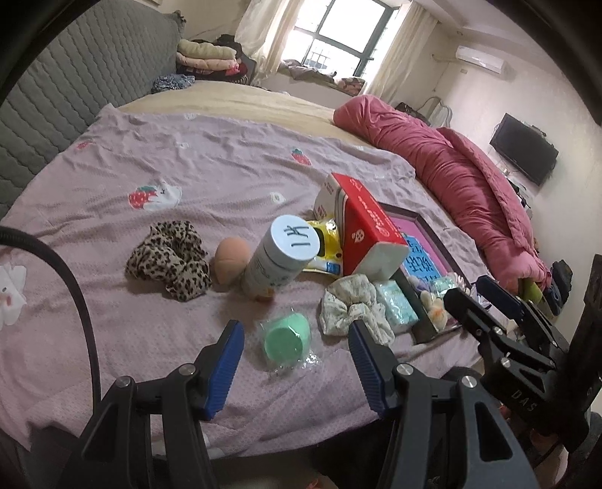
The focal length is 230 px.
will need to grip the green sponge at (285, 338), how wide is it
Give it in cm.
4.6 centimetres wide.
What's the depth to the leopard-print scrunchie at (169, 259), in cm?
Estimated at 20.8 centimetres.
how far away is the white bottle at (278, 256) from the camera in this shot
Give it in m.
The camera is 0.191 metres from the white bottle at (278, 256).
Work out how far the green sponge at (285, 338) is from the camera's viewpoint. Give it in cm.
It's roughly 20.0 centimetres from the lens.
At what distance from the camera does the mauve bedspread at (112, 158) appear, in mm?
The mauve bedspread at (112, 158) sits about 319 millimetres away.
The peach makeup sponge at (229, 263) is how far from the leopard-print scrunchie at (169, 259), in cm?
The distance is about 6.6 centimetres.
